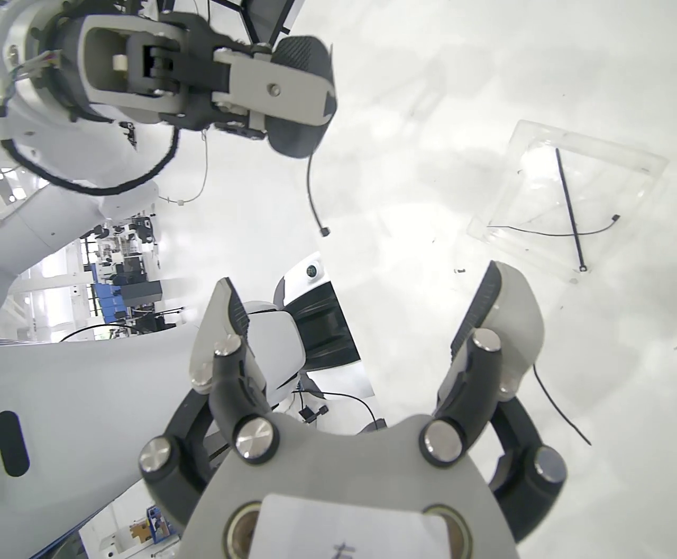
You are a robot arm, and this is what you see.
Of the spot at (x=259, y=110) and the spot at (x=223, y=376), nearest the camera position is the spot at (x=223, y=376).
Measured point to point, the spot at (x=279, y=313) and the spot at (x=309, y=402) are 127.5 cm apart.
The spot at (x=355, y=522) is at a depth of 4.7 cm.
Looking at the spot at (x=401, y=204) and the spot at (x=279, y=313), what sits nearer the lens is the spot at (x=401, y=204).
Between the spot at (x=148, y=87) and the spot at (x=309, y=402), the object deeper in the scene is the spot at (x=309, y=402).
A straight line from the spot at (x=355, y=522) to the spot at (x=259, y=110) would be 15.0 cm long.
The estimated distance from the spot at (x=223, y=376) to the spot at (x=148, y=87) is 12.4 cm.
